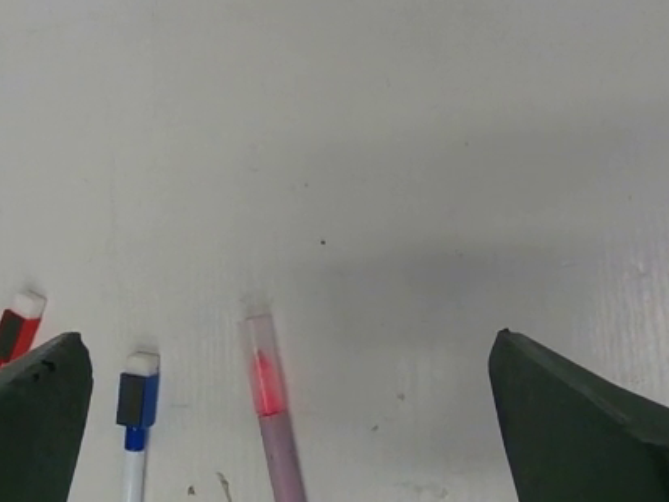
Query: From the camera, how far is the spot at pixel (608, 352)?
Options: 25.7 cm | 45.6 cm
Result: 25.7 cm
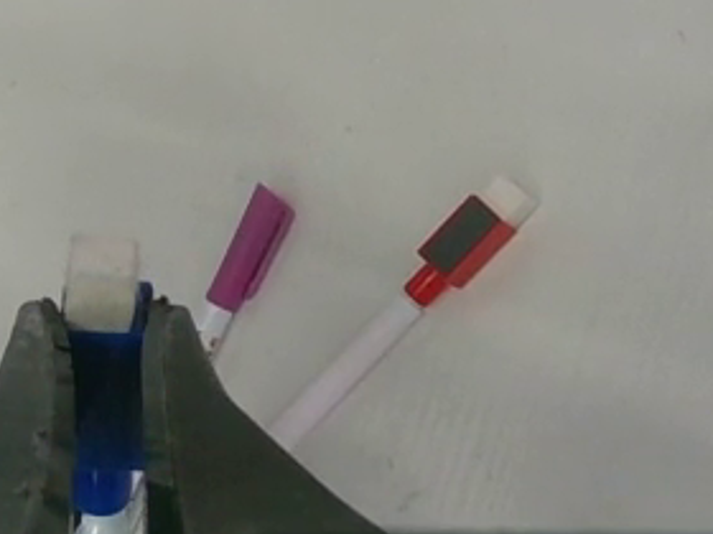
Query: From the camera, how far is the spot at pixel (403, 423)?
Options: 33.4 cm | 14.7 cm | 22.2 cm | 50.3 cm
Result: 33.4 cm
